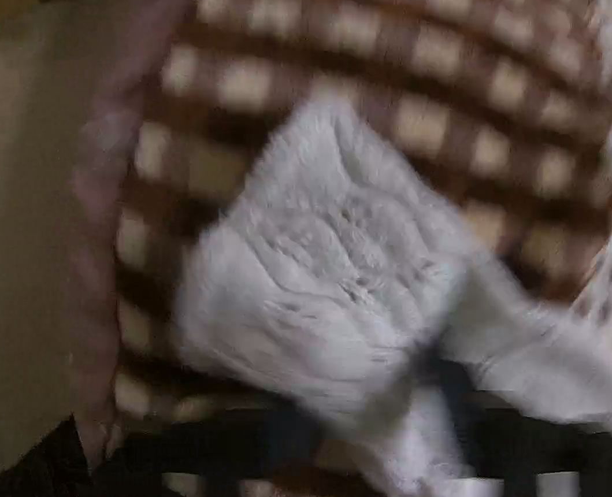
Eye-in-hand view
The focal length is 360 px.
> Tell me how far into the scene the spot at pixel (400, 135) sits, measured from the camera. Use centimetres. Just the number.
10.3
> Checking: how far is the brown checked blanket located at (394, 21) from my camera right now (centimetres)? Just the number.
10.1
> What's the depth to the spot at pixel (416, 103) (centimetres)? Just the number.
10.3
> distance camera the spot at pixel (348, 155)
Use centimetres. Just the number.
10.2
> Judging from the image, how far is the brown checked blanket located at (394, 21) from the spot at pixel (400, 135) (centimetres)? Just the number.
4.3
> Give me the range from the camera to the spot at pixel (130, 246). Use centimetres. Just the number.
10.1
